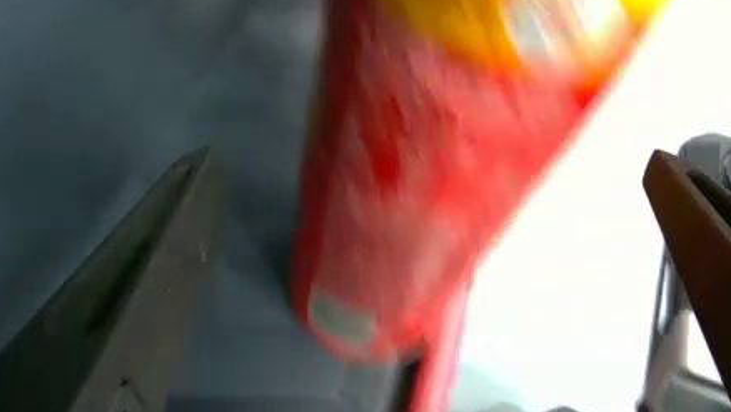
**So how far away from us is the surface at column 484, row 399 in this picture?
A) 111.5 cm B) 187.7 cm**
A

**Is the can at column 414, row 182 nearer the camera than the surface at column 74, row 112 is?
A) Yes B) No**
A

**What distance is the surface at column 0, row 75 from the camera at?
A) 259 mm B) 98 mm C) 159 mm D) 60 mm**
A

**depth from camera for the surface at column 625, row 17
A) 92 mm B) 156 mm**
A

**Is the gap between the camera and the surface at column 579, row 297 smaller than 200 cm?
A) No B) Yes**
B

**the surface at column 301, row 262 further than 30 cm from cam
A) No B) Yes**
A

